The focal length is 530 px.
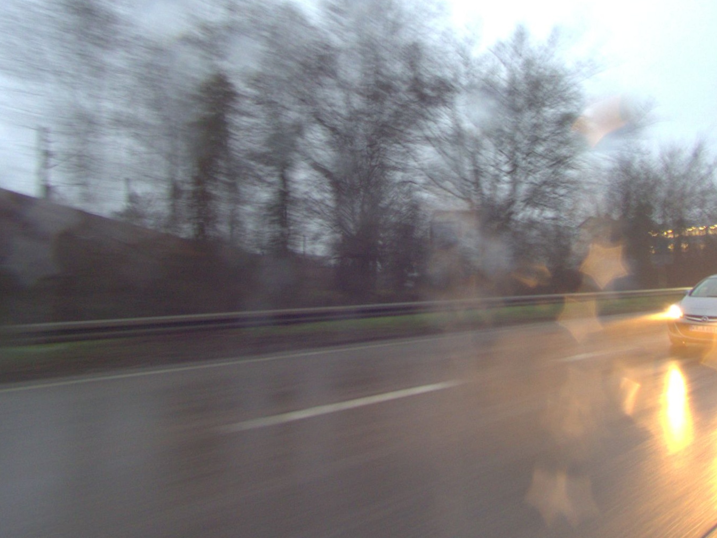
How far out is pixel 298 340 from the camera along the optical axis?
1082 centimetres

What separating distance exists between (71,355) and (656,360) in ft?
31.3

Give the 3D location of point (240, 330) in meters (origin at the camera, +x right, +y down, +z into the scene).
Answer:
(-2.72, 1.35, 12.26)

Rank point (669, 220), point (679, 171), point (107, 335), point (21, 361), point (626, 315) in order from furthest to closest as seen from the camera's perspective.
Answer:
point (669, 220)
point (679, 171)
point (626, 315)
point (107, 335)
point (21, 361)

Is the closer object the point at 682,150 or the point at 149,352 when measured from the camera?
the point at 149,352

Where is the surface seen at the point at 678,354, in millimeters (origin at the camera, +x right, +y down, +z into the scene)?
(6045, 1543, 9924)

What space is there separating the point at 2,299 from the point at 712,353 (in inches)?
531

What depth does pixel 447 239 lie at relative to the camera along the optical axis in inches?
907

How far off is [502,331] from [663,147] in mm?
30005

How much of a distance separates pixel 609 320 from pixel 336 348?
378 inches

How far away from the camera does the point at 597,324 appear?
14.3 metres

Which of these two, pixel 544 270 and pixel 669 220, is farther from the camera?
pixel 669 220

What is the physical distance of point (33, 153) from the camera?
10.8 meters

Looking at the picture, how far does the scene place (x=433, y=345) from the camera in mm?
10627

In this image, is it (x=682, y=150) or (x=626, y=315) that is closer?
(x=626, y=315)

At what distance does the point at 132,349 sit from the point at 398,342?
16.8 ft

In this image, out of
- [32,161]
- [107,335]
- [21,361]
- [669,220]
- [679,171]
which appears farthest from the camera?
[669,220]

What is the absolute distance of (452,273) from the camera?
799 inches

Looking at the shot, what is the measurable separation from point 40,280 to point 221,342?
549 centimetres

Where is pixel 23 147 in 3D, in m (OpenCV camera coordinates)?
(-6.54, -2.28, 10.42)

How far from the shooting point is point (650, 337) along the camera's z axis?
1179 centimetres

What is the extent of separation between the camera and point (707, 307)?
9936mm

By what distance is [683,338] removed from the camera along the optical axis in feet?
32.9
